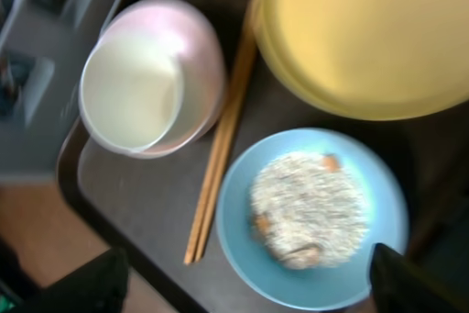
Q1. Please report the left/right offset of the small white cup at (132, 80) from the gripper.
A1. 74 mm left

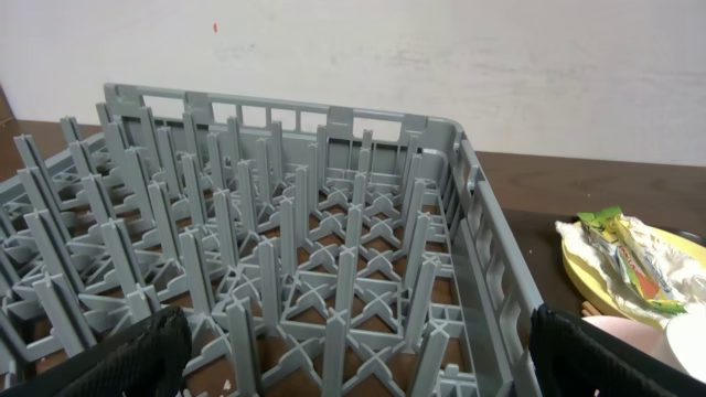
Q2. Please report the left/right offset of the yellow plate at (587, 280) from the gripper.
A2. 219 mm right

